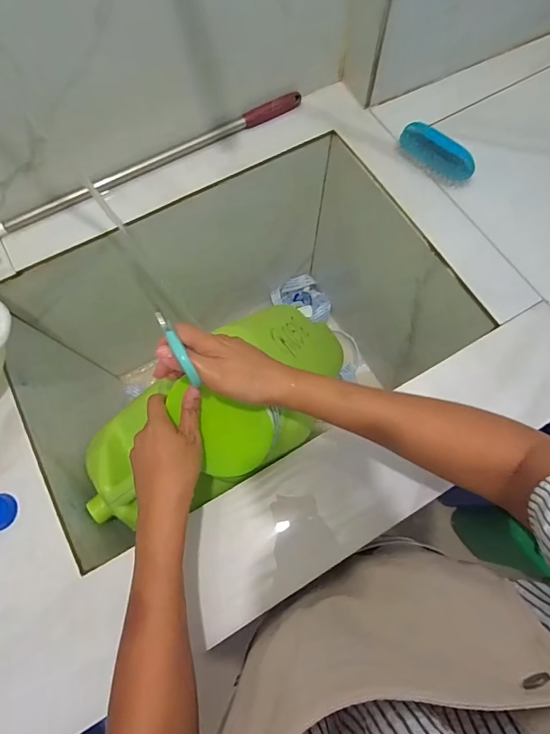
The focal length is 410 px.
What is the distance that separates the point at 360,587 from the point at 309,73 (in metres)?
0.710

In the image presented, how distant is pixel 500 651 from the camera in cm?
21.3

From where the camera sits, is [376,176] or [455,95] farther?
[455,95]

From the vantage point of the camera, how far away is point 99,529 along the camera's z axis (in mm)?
515

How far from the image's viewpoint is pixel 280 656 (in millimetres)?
302

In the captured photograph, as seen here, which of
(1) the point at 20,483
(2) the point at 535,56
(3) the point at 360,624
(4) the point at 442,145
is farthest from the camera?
(2) the point at 535,56

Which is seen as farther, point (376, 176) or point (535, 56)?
point (535, 56)

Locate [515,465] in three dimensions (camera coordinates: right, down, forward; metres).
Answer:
(0.187, 0.077, 0.320)

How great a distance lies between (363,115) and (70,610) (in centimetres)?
78.2

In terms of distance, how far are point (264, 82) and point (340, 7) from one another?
0.139m

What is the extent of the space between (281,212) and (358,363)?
377 mm

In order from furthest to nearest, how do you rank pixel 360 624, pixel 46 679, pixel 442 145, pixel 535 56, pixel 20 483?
pixel 535 56 → pixel 442 145 → pixel 20 483 → pixel 46 679 → pixel 360 624

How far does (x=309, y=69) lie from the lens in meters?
0.635

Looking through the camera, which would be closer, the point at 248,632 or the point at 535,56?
the point at 248,632

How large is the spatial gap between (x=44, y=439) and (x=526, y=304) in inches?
25.80

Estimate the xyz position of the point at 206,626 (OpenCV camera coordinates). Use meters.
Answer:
(-0.071, 0.271, 0.430)

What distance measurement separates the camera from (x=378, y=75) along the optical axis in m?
0.626

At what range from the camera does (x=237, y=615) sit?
442mm

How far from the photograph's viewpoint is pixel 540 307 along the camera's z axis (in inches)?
21.41

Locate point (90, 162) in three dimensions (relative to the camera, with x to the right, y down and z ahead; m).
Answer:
(-0.269, -0.299, 0.599)

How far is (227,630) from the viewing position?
43.4 centimetres

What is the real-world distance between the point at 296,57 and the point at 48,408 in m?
0.631

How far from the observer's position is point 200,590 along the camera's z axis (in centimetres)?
44.2
